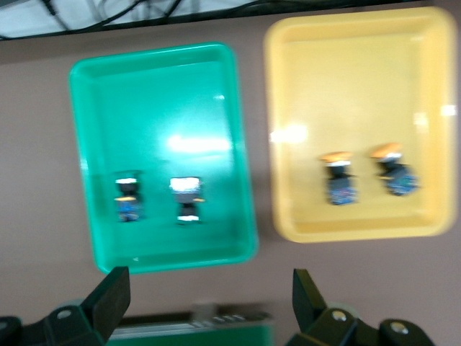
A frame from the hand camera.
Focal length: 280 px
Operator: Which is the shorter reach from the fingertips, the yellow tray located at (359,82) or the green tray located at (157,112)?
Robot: The green tray.
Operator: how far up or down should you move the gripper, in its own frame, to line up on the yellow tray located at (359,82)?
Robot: 0.170 m up.
